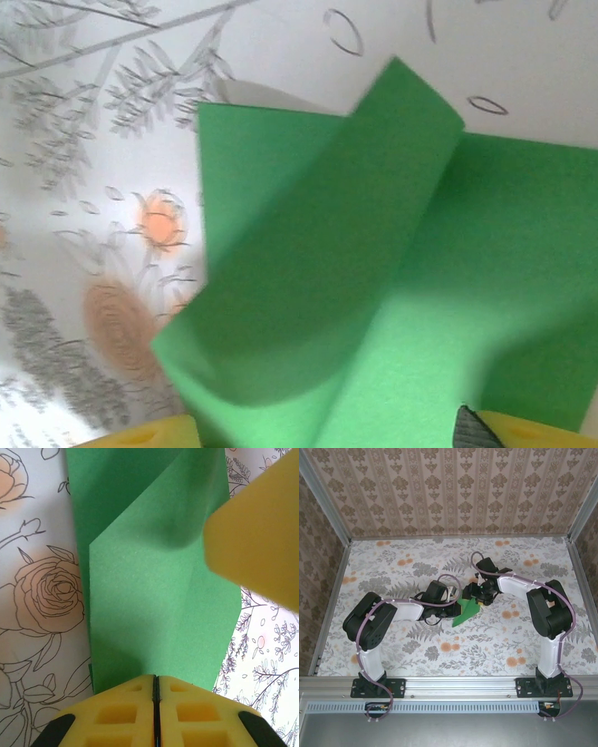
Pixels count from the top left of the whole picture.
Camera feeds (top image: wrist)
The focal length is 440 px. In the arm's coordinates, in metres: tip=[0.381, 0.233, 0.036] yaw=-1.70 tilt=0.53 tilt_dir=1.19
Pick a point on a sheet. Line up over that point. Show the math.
Sheet: at (468, 301)
Going straight down, the gripper lands at: (371, 382)
Offset right in the image: about 0.021 m
Offset up in the image: about 0.027 m
Image right, in the arm's axes = (cos(yaw), sin(yaw)) = (cos(-1.70), sin(-1.70)) = (-0.129, -0.992)
Image up, in the arm's axes = (-sin(yaw), cos(yaw)) = (0.992, -0.129)
Move = offset right * image right + offset up * image up = 0.021 * (-0.129, -0.992) + 0.027 * (0.992, -0.129) = (0.024, -0.024) m
New position = tip + move = (0.381, 0.233) + (0.024, -0.024) = (0.405, 0.209) m
Length of the move = sqrt(0.024^2 + (-0.024)^2) = 0.034 m
Lined up before the move (within 0.02 m)? 0.034 >= 0.02, so no
